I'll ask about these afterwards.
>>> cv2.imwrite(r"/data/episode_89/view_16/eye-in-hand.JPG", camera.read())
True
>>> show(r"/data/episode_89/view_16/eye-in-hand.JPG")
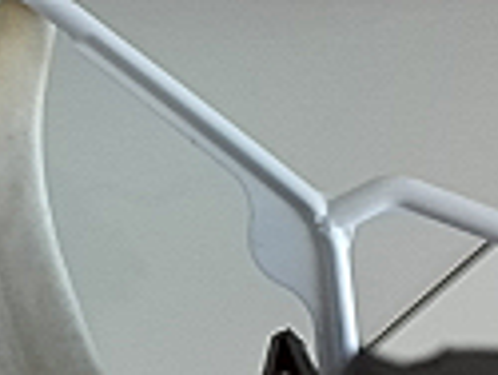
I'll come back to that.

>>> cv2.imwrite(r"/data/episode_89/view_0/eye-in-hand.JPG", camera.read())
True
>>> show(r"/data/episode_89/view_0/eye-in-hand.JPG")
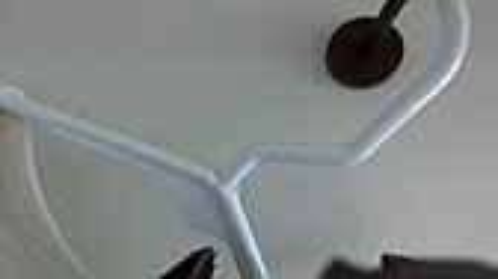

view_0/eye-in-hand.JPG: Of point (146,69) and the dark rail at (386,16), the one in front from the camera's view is the dark rail at (386,16).
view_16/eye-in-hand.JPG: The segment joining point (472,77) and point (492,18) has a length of 4.7 centimetres.
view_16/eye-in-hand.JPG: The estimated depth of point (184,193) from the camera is 26.8 centimetres.
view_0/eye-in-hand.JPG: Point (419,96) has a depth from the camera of 14.9 centimetres.
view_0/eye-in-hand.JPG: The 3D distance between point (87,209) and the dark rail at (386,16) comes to 20.3 centimetres.
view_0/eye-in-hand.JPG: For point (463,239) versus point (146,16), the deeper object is point (146,16).
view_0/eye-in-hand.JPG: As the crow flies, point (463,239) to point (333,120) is 9.3 centimetres.
